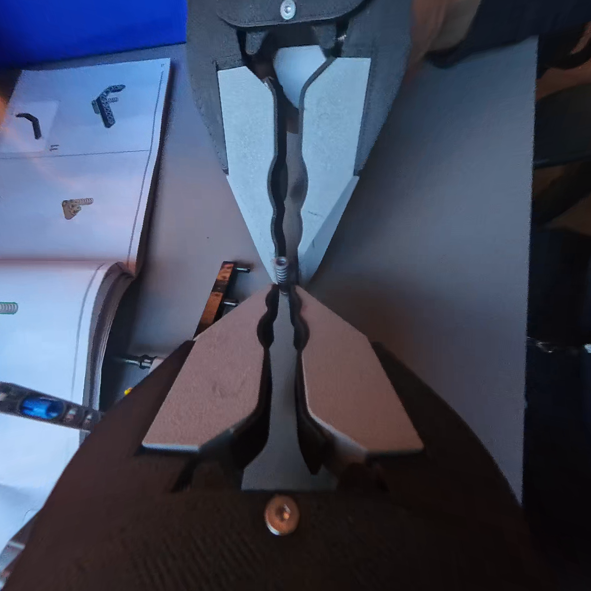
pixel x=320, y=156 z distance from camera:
13 cm.
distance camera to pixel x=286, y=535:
4 cm.
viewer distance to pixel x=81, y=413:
9 cm.
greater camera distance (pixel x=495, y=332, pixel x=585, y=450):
Pixel x=585, y=450.
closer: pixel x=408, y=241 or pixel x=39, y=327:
Pixel x=39, y=327.
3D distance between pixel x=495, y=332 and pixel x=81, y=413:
19 cm.
